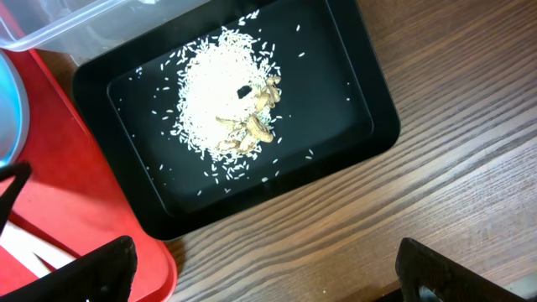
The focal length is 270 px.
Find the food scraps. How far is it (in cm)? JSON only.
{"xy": [222, 101], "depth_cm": 28.1}
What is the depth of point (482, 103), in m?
0.28
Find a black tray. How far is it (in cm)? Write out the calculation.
Location: (336, 50)
Opposite edges: (104, 155), (371, 46)
Size in pixels = √((371 − 104)² + (155 − 46)²) = 288 px
True size ≈ 27.0 cm
Depth = focal length × true size ÷ size in pixels = 270 × 27.0 ÷ 288 = 25.3 cm
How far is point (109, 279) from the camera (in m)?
0.08
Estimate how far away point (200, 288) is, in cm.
32.2
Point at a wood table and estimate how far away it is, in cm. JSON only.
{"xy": [453, 151], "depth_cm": 29.1}
